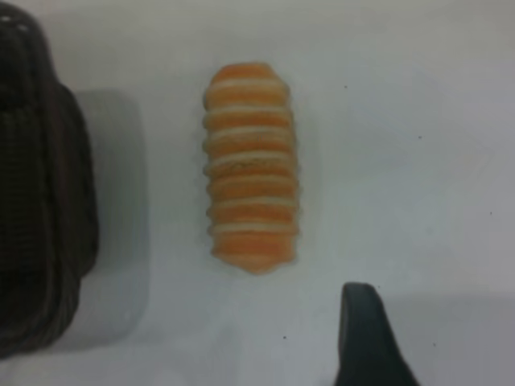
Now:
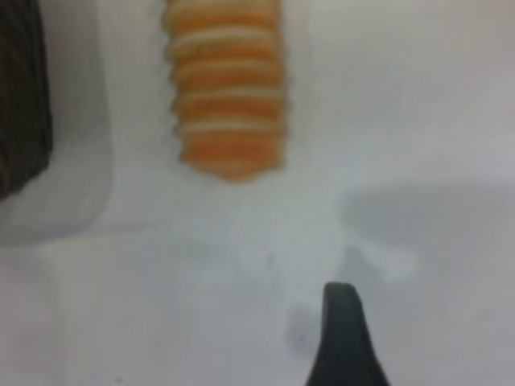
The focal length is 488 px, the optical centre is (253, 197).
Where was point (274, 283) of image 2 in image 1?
[288, 362]
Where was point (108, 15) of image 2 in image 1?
[158, 139]
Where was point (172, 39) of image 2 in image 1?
[210, 160]
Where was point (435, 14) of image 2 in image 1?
[418, 142]
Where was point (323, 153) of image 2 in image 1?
[330, 250]
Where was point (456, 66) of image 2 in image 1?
[436, 182]
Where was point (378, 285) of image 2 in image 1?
hidden
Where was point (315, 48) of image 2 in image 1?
[322, 166]
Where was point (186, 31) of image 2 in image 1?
[221, 154]
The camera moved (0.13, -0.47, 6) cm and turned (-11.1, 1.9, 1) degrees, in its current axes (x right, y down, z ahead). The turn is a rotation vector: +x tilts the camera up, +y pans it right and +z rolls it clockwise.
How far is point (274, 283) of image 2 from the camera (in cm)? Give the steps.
Match in image 1: (288, 362)
Lens distortion: small
Corrected for the turn = (288, 362) rotated by (11.1, -1.9, -1) degrees = (272, 261)
Shift in y = 261 − 283 = -22 px
Pixels from centre = 261 − 197 = 64 px
Depth = (focal length × move down − pixels from centre × move ahead) / shift = (488 × (-0.47) − 64 × 6) / (-22) = (-229.36 − 384) / (-22) = -613.36 / (-22) = 27.9 cm
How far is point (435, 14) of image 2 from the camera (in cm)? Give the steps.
Match in image 1: (418, 142)
Lens distortion: small
Corrected for the turn = (418, 142) rotated by (11.1, -1.9, -1) degrees = (405, 41)
Shift in x = 405 − 435 = -30 px
Pixels from centre = 405 − 253 = 152 px
Depth = (focal length × move right − pixels from centre × move ahead) / shift = (488 × 0.13 − 152 × 6) / (-30) = (63.44 − 912) / (-30) = -848.56 / (-30) = 28.3 cm
